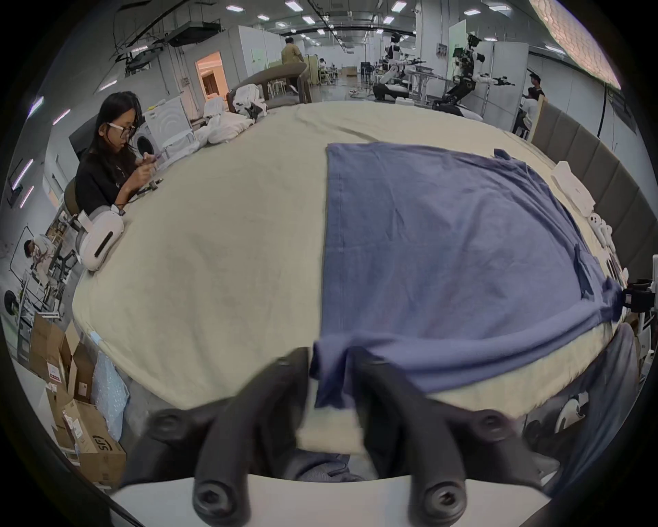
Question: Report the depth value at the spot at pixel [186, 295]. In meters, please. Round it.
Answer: About 0.19 meters

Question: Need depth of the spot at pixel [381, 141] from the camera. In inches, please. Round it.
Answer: About 15 inches

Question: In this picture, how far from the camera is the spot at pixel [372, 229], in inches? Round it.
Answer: About 9 inches

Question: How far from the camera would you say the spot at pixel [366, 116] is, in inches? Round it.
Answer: About 21 inches

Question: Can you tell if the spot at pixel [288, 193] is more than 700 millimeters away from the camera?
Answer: No

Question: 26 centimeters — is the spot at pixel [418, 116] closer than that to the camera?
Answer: No

